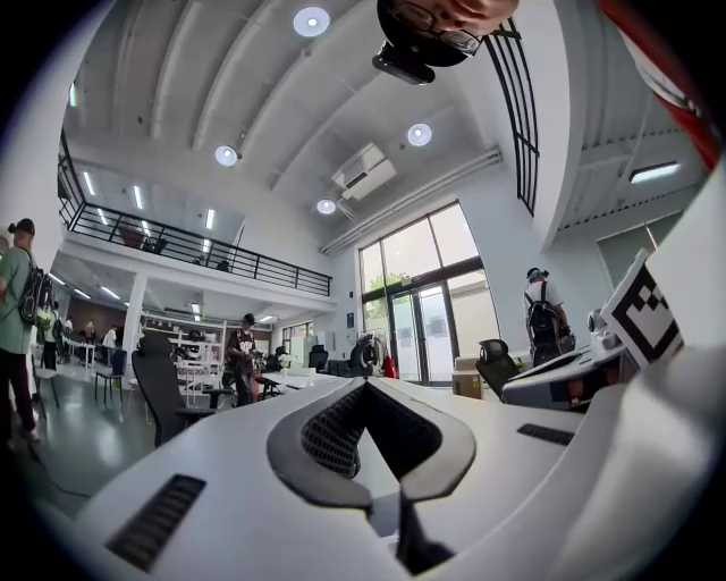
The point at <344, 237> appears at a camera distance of five hundred sixty-five centimetres.
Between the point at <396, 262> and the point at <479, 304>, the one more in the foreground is the point at <479, 304>.
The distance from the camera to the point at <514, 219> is two hundred seventy-four centimetres.
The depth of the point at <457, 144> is three hundred forty-six centimetres.
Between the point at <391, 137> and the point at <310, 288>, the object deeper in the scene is the point at <310, 288>.
